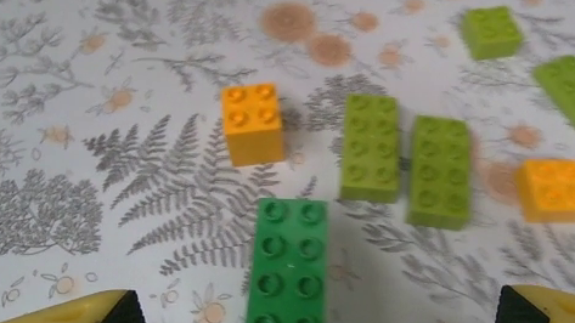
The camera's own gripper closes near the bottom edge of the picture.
What's the lateral misalignment of the green brick relative to the jaws?
11 mm left.

how far do I still have to push forward to be even with the green brick
83 mm.

